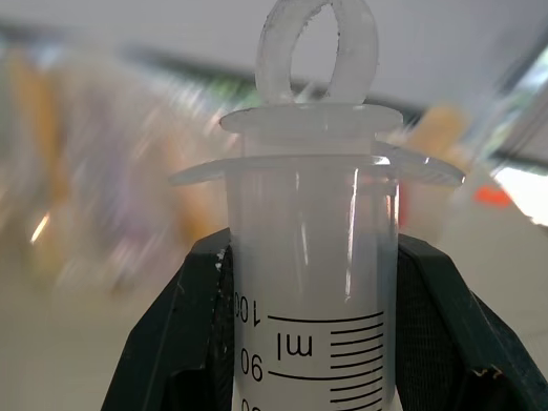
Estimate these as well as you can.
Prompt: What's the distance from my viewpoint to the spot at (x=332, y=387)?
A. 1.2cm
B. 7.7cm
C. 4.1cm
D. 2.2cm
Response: B

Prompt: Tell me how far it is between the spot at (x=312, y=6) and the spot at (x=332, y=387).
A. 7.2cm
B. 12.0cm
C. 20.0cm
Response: A

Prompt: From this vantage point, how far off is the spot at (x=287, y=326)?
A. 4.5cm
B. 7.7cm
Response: B

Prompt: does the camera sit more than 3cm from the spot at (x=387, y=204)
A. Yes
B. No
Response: A

